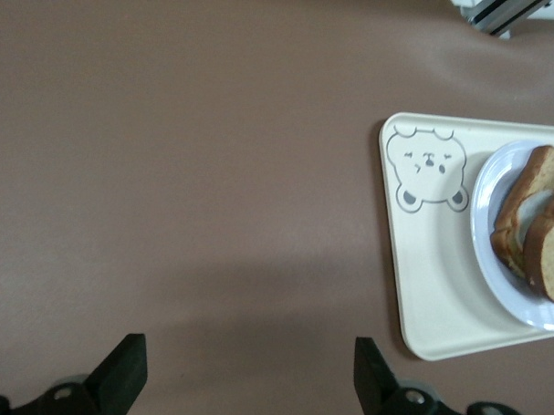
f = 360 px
What is the depth gap between the gripper fingertips and the tray seen at <431, 284>, along the approach direction only, in m? Just the number. 0.220
What is the depth gap between the gripper fingertips and the plate seen at <486, 234>, along the approach direction only, in m? Just the number. 0.247
sideways + vertical offset from gripper axis to the plate seen at <486, 234>
Use m. right 0.256, then up 0.027
Does reaching the tray seen at <431, 284> mean moving the hand left or right? right
